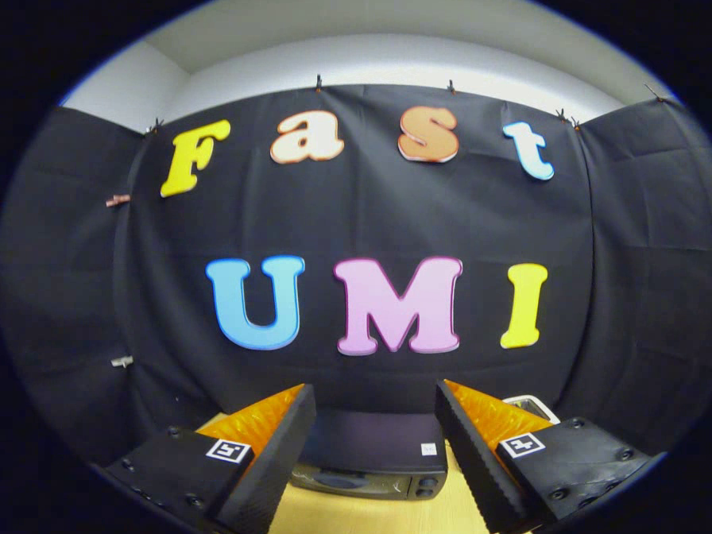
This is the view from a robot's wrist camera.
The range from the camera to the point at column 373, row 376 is 70.9 cm.
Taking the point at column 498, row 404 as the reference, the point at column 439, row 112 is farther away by 66.9 cm.
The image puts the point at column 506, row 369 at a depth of 67.4 cm.
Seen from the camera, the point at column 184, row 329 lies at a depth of 75.2 cm.
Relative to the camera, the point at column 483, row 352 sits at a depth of 68.5 cm.
